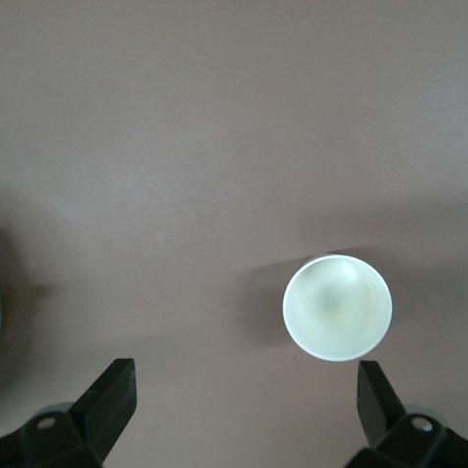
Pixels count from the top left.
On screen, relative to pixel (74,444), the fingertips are higher.
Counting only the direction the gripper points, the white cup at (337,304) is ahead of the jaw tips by 185 mm.
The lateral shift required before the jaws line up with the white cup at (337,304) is 73 mm to the right.
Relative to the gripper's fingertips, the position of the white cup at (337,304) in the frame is higher.
